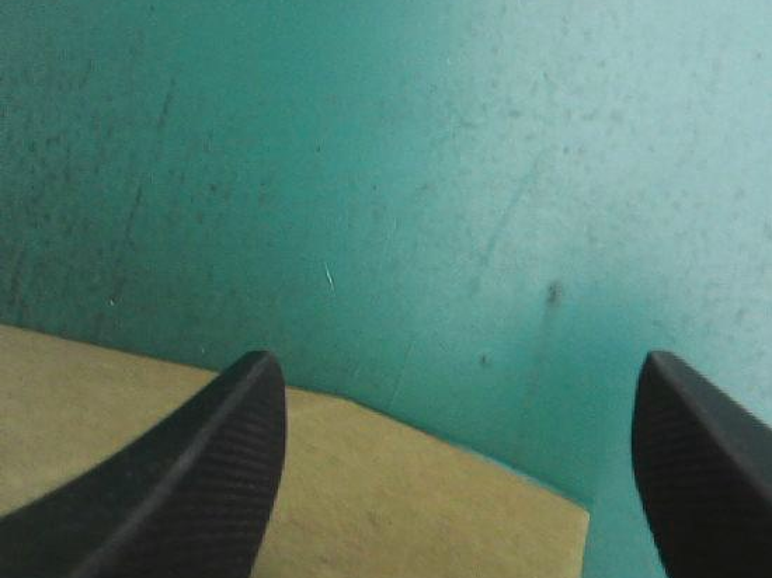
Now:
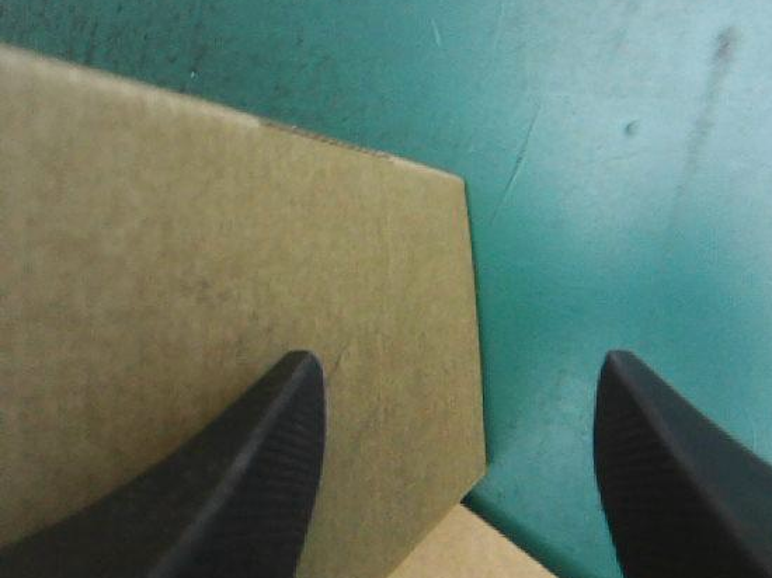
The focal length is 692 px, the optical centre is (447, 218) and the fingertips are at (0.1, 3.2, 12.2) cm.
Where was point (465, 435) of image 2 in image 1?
out of view
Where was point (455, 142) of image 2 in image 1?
[343, 367]
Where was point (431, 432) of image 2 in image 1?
out of view
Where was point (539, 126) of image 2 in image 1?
[413, 355]
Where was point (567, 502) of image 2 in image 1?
out of view
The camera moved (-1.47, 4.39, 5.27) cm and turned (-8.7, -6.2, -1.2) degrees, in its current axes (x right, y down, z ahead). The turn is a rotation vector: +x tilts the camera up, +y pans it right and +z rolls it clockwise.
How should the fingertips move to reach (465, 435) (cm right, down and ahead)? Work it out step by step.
Match in image 1: out of view, so can't triangulate
Depth ≈ 21.9 cm
Right of the camera = (x − centre x) × depth ÷ focal length = (465 − 447) × 21.9 ÷ 692 = 0.6 cm
Down from the camera = (y − centre y) × depth ÷ focal length = (435 − 218) × 21.9 ÷ 692 = 6.9 cm
From the fingertips = (right, down, depth) − fingertips = (0.6, 6.9, 21.9) − (0.1, 3.2, 12.2) = (0.5, 3.7, 9.7) cm
If I closed now, would that point be between the fingertips? no
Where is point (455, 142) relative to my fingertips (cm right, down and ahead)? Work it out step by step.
Match in image 1: (343, 367)
Lens distortion: small
Corrected for the turn = (343, 367) rotated by (8.7, 6.2, 1.2) degrees = (418, 257)
Disparity in y = 257 − 142 = 115 px
Pixels from centre = 257 − 218 = 39 px
Depth = (focal length × move down − pixels from centre × move ahead) ÷ disparity = (692 × 4.39 − 39 × 5.27) ÷ 115 = (3037.88 − 205.53) ÷ 115 = 2832.35 ÷ 115 = 24.6 cm
Right of the camera = (x − centre x) × depth ÷ focal length = (455 − 447) × 24.6 ÷ 692 = 0.3 cm
Down from the camera = (y − centre y) × depth ÷ focal length = (142 − 218) × 24.6 ÷ 692 = -2.7 cm
From the fingertips = (right, down, depth) − fingertips = (0.3, -2.7, 24.6) − (0.1, 3.2, 12.2) = (0.2, -5.9, 12.4) cm
If I closed now, would that point be between the fingertips? no
